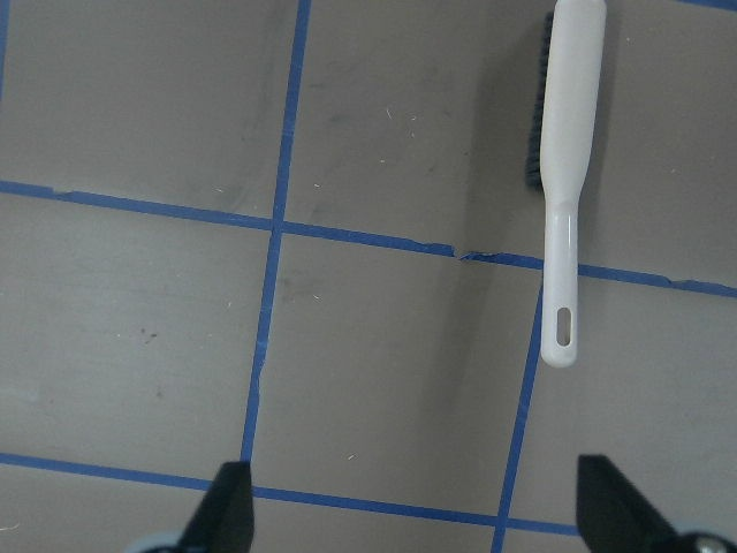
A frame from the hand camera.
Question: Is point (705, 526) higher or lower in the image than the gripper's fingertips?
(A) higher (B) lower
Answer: B

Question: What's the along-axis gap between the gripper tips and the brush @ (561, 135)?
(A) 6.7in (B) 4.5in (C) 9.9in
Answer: C

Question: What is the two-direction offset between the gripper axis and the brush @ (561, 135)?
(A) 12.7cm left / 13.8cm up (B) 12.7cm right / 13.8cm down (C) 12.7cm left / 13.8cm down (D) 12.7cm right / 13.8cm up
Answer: D

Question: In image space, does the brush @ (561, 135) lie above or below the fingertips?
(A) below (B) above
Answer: B

